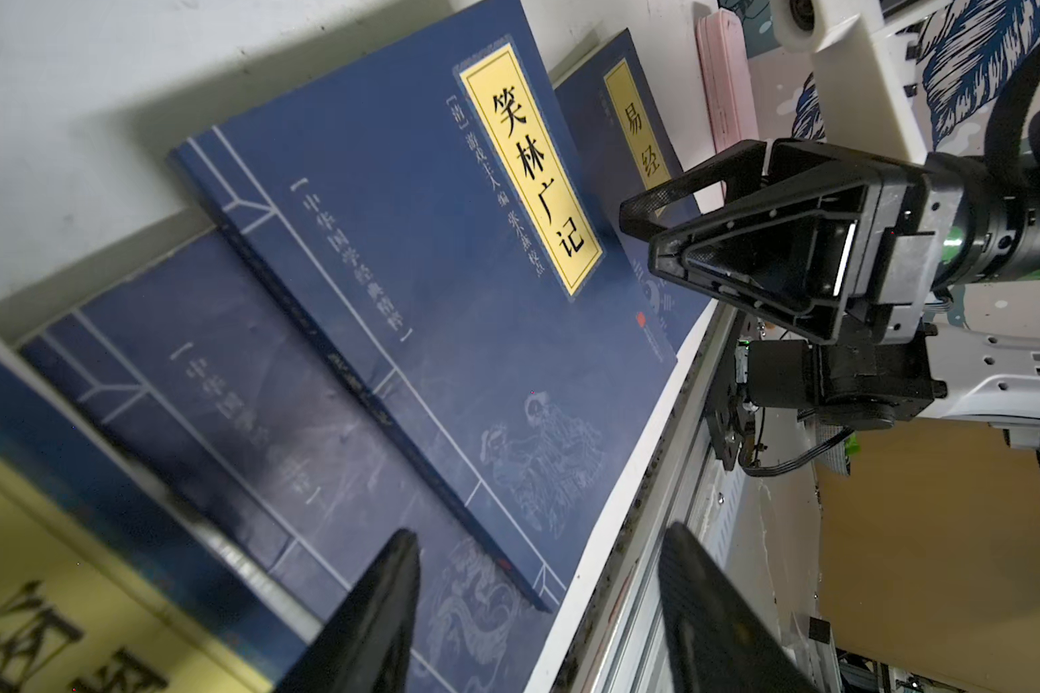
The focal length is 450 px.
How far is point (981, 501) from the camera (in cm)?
77.1
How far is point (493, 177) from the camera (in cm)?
16.4
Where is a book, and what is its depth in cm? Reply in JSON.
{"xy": [394, 193], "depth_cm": 13.2}
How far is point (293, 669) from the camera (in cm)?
6.2
